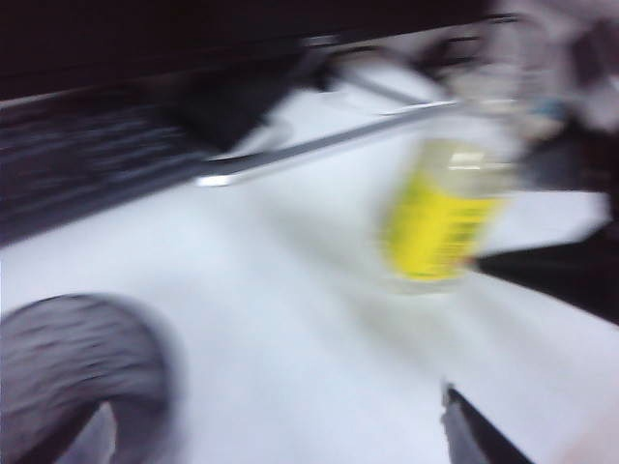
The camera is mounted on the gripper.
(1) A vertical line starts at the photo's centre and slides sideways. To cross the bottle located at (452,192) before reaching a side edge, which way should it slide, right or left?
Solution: Right.
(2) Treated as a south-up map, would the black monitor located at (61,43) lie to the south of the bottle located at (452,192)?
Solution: Yes.
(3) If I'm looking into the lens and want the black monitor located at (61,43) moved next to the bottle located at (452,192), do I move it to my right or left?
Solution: Left.
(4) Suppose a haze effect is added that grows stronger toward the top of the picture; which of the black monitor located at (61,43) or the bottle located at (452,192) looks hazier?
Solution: The black monitor.
